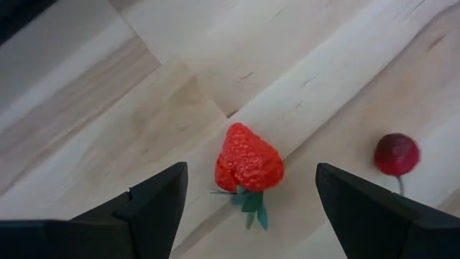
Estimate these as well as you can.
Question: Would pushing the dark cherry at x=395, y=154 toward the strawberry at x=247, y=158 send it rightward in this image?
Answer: no

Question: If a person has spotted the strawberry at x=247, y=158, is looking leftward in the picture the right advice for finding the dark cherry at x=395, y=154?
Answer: no

